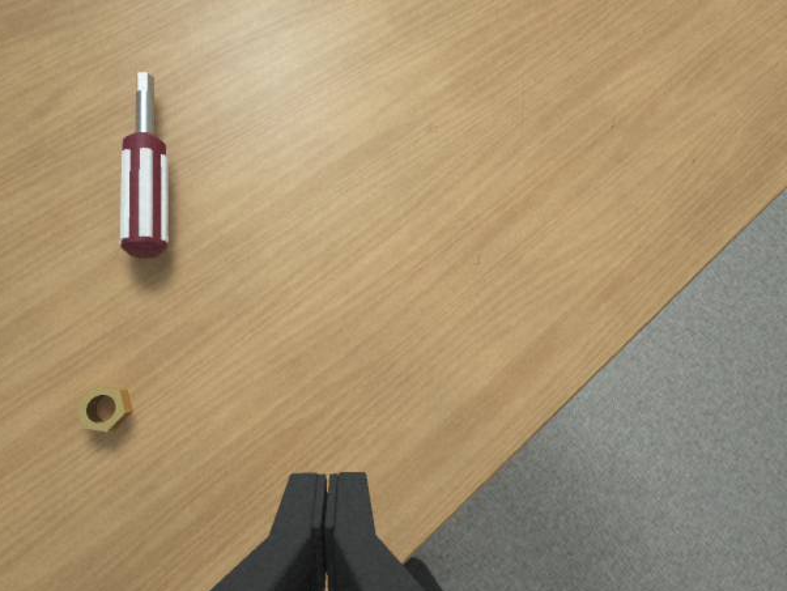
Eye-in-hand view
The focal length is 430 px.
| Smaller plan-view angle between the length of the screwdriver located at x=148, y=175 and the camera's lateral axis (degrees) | 83 |
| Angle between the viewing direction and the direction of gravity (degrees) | 16 |
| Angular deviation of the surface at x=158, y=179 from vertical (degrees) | 37 |
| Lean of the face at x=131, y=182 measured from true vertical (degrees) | 83 |
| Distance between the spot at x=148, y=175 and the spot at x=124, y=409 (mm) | 97 |
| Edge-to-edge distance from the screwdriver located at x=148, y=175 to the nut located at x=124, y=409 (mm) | 54 |
